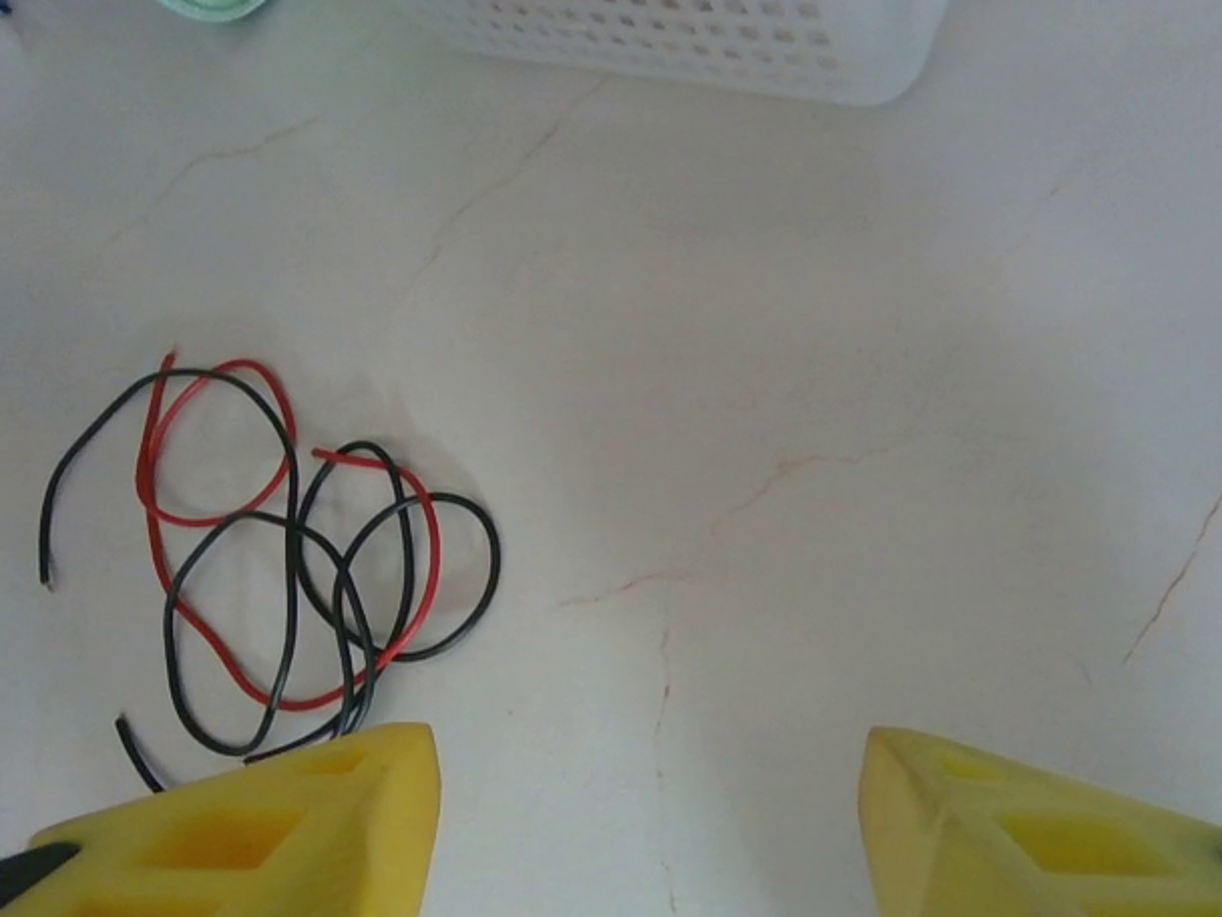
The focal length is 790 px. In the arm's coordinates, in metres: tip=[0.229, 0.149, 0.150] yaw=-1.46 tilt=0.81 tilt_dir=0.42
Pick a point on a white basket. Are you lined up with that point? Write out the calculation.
White basket: at (841, 51)
Where the gripper would land if lowered vertically: (797, 741)
Gap right in the image ≈ 0.028 m
Gap up in the image ≈ 0.189 m
Image right, in the arm's axes = (cos(yaw), sin(yaw)) = (cos(-1.46), sin(-1.46)) = (0.111, -0.994)
Image up, in the arm's axes = (-sin(yaw), cos(yaw)) = (0.994, 0.111)
Move = gap right × image right + gap up × image up = 0.028 × (0.111, -0.994) + 0.189 × (0.994, 0.111) = (0.191, -0.007) m
New position = tip + move = (0.229, 0.149) + (0.191, -0.007) = (0.420, 0.142) m
Length of the move = √(0.191² + (-0.007)²) = 0.191 m
Lined up (within 0.02 m)? 0.191 ≥ 0.02, so no
